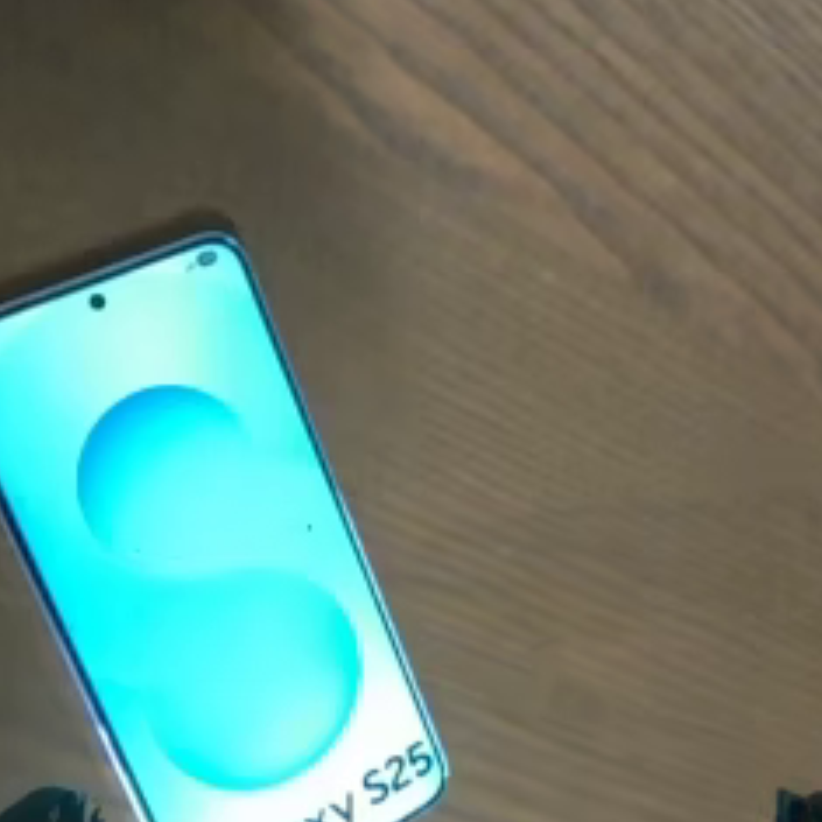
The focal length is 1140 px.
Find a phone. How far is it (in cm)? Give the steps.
Location: (120, 386)
Edge pixels: (60, 640), (349, 524)
Apparent size = √((349 − 60)² + (640 − 524)²) = 311 px
Actual size ≈ 6.8 cm
Depth = focal length × actual size ÷ apparent size = 1140 × 6.8 ÷ 311 = 24.9 cm
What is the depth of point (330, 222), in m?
0.27
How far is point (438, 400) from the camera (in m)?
0.29
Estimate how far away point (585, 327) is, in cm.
31.1
